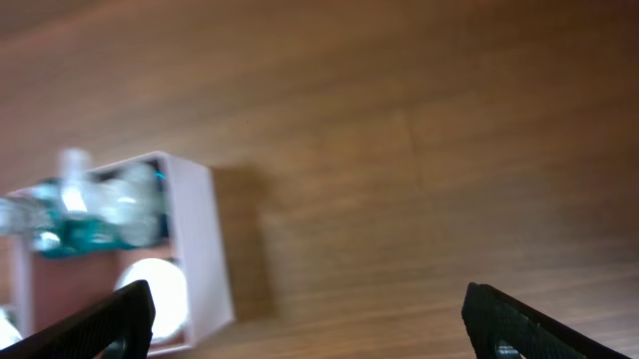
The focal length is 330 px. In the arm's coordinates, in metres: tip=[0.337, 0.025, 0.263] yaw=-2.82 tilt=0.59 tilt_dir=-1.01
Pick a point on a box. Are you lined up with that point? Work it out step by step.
Box: pixel (61, 285)
Going straight down, the gripper lands at: (355, 244)
Gap right in the image ≈ -0.344 m
Gap up in the image ≈ -0.053 m
Image right, in the arm's axes = (cos(yaw), sin(yaw)) = (cos(-2.82), sin(-2.82)) = (-0.949, -0.316)
Image up, in the arm's axes = (-sin(yaw), cos(yaw)) = (0.316, -0.949)
Move = gap right * image right + gap up * image up = -0.344 * (-0.949, -0.316) + (-0.053) * (0.316, -0.949) = (0.310, 0.159) m
Target = tip + move = (0.337, 0.025) + (0.310, 0.159) = (0.647, 0.184) m
Distance to move = sqrt(0.310^2 + 0.159^2) = 0.348 m
Lined up (within 0.02 m)? 0.348 >= 0.02, so no
